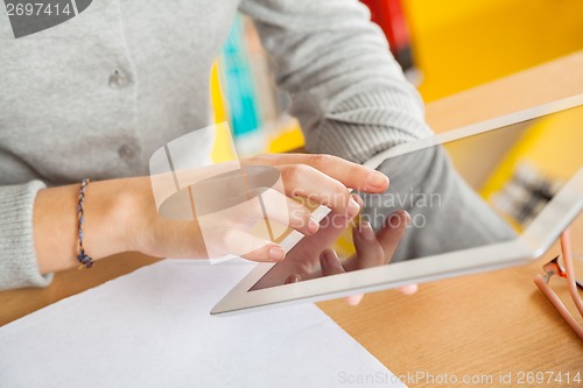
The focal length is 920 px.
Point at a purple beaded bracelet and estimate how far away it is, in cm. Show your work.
Location: (79, 226)
Endpoints: (82, 181), (83, 267)
Apparent size = √((83 − 82)² + (267 − 181)²) = 86 px
Physical size ≈ 5.3 cm
Distance from the camera = focal length × physical size / apparent size = 920 × 5.3 / 86 = 56.7 cm
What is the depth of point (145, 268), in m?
0.568
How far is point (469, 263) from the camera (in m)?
0.414
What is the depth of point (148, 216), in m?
0.553
